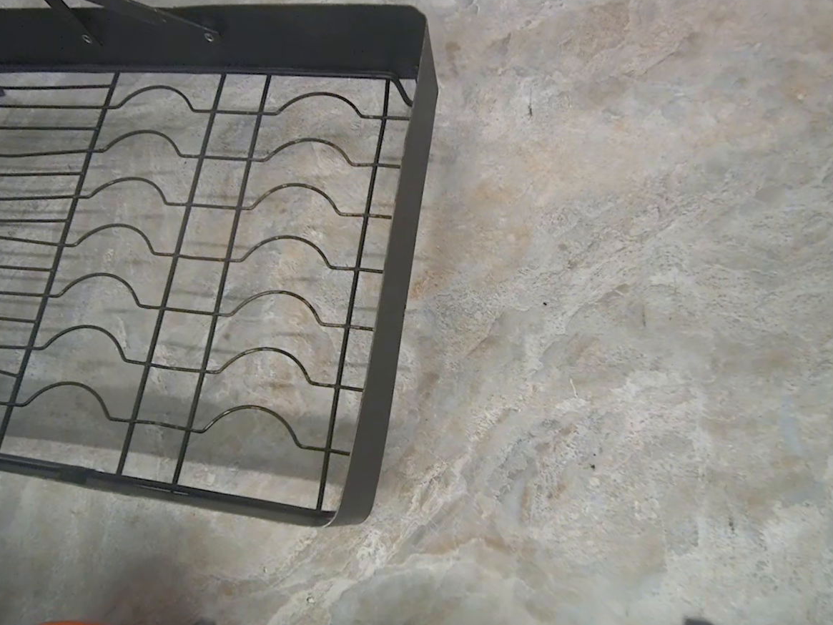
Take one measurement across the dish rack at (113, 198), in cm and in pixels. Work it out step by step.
Actual span ≈ 28.0 cm
Edge pixels: (66, 481), (142, 5)
Span in pixels = sqrt((142 - 66)^2 + (481 - 5)^2) = 482 px
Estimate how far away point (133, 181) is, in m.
0.361
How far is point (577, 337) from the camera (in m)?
0.299
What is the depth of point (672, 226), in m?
0.308
